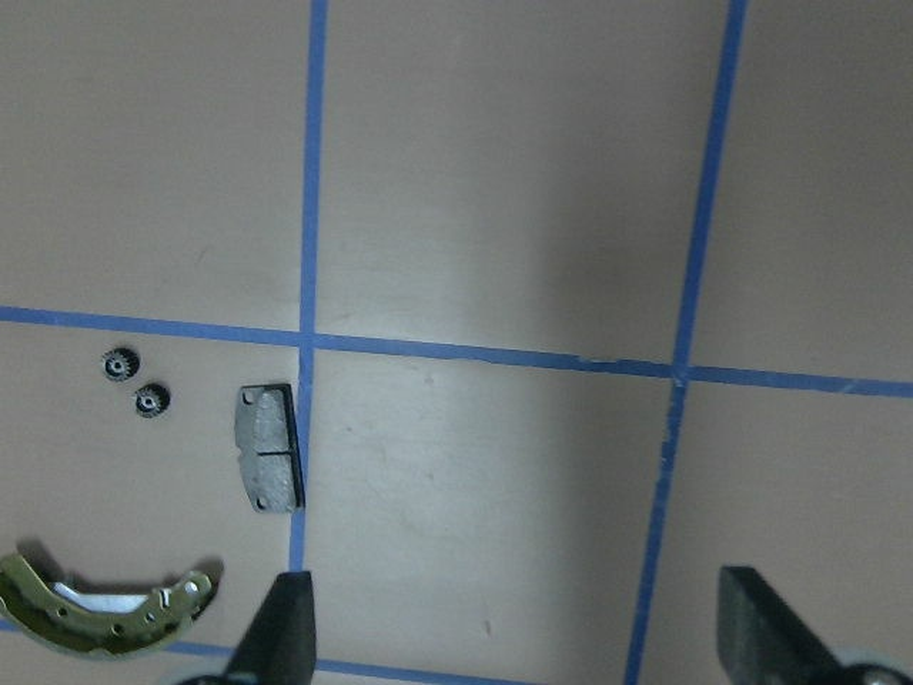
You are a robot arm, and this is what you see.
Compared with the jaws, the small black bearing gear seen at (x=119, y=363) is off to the left.
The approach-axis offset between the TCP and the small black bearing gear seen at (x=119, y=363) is 28 centimeters.
